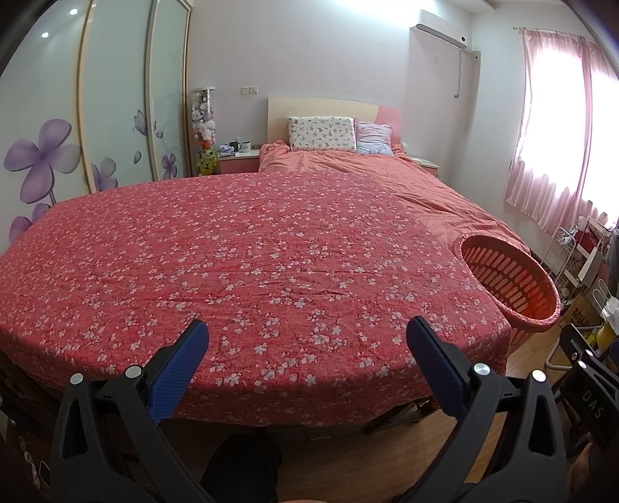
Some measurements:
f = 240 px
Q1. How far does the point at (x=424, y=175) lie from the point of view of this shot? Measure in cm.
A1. It's about 184.3 cm away.

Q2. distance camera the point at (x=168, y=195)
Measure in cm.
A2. It's roughly 50.5 cm from the lens.

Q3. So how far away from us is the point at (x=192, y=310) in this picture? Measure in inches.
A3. Roughly 9.2 in.

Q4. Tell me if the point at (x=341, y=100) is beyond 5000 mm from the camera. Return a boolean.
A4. False

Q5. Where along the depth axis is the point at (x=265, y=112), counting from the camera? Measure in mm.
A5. 2210 mm, roughly.

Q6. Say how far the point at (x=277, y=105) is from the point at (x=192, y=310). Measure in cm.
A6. approx 247.4 cm

